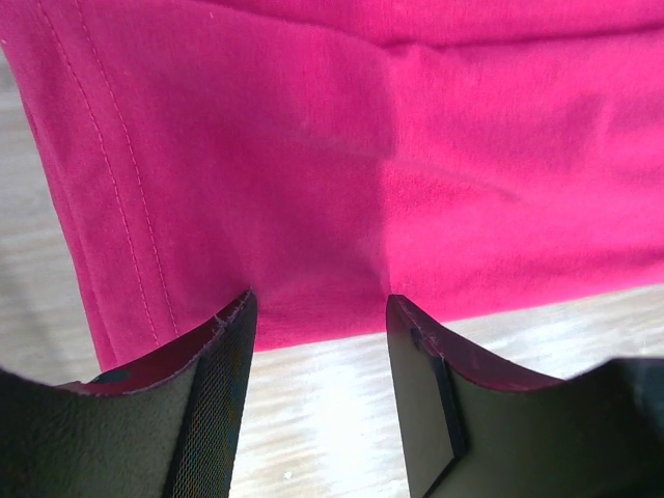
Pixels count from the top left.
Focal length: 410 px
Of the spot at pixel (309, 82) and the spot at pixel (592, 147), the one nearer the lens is the spot at pixel (309, 82).
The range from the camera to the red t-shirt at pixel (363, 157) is 14cm.
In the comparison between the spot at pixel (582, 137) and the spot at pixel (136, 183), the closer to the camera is the spot at pixel (136, 183).
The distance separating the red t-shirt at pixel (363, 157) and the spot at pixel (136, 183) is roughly 7cm.
